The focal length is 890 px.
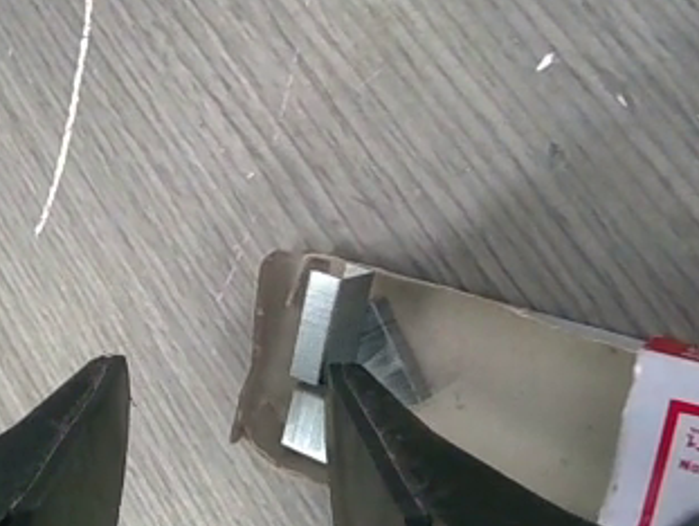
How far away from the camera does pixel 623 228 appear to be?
14.3cm

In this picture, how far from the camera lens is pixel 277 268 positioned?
167 millimetres

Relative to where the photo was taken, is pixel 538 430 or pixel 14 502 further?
pixel 538 430

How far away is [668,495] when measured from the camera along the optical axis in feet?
0.436

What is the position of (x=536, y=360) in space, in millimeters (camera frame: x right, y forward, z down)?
(30, 148, 16)

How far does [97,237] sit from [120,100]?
3.0 centimetres

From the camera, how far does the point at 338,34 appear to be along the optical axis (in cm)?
16.0

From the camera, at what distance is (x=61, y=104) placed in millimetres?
191

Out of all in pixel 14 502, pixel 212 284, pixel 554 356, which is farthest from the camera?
pixel 212 284

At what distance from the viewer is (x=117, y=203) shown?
18.7 cm

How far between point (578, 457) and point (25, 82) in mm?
141

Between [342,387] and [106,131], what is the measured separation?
0.294 feet

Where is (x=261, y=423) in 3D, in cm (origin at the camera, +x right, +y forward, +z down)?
(-1.7, 16.6, 3.0)

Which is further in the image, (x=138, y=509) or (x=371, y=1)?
(x=138, y=509)

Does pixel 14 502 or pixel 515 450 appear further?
pixel 515 450

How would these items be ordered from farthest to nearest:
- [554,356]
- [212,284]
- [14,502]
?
[212,284]
[554,356]
[14,502]

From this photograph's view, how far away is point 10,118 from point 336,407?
11.7 cm

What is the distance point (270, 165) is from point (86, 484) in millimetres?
82

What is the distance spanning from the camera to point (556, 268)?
0.148 metres

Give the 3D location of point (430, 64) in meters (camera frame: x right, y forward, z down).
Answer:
(0.013, 0.153, -0.034)

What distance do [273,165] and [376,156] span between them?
0.84 inches

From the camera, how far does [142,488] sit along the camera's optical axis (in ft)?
0.631

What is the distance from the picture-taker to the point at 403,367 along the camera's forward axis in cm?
15.9
